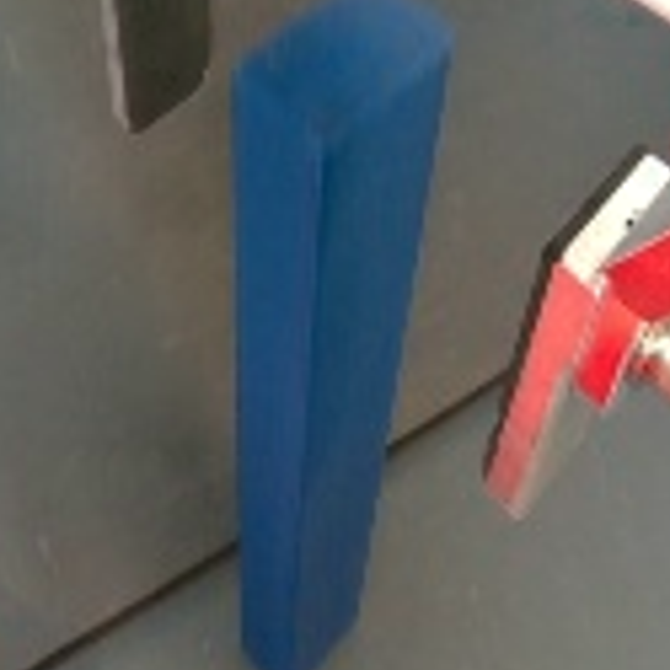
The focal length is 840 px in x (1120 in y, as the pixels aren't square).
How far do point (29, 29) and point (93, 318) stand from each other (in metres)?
0.059

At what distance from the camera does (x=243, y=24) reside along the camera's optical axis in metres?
0.245

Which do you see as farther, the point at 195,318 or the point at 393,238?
the point at 195,318

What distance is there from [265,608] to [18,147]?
0.112m

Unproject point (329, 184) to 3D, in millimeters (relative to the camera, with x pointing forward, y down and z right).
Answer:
(130, -17, -1)

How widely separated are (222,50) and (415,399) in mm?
103

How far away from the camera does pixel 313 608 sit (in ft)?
0.709

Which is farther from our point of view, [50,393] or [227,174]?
[227,174]

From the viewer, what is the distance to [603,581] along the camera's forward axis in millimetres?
267

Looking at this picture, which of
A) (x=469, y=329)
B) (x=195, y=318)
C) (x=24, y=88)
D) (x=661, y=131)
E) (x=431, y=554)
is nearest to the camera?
(x=24, y=88)

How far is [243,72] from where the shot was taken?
0.432 feet

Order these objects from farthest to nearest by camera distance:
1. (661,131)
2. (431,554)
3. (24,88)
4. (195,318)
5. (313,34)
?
(661,131) > (431,554) > (195,318) > (24,88) > (313,34)

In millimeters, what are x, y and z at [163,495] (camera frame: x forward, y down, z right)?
(240, 35, -50)

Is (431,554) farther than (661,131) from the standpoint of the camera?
No

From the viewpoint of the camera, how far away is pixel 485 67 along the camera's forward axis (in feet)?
0.933

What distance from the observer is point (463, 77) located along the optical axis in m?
0.281

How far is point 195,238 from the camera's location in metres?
0.242

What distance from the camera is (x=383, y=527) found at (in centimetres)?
27.0

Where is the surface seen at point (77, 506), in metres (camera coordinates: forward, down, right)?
(0.229, 0.036, -0.072)

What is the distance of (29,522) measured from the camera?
22.3cm

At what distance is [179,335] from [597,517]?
0.143 metres

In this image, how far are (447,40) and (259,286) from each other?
0.147ft

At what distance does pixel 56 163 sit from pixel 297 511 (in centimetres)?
10.1
